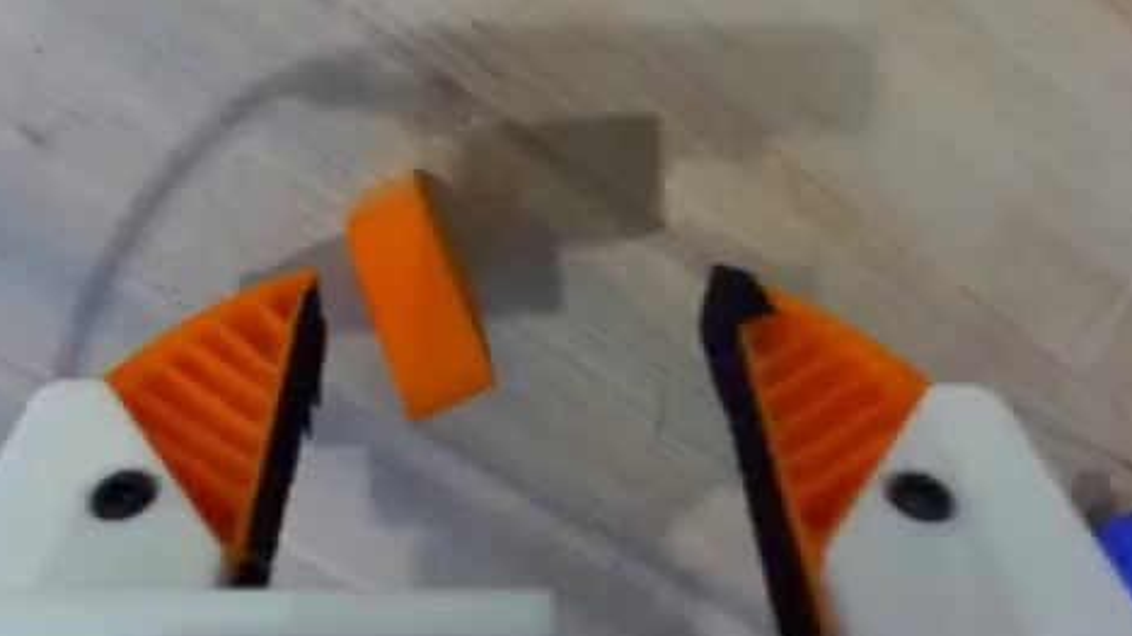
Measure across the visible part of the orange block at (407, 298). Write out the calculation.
True size ≈ 2.0 cm
Edge pixels: (372, 311), (460, 279)
Size in the image = sqrt((460 - 372)^2 + (311 - 279)^2) = 94 px
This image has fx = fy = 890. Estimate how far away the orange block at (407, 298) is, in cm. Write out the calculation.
Distance = focal length * true size / size in the image = 890 * 2.0 / 94 = 18.9 cm
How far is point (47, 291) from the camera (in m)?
0.254
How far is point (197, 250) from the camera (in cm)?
25.5
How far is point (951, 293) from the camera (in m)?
0.282
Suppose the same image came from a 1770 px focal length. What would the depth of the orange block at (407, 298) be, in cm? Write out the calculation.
Distance = focal length * true size / size in the image = 1770 * 2.0 / 94 = 37.7 cm
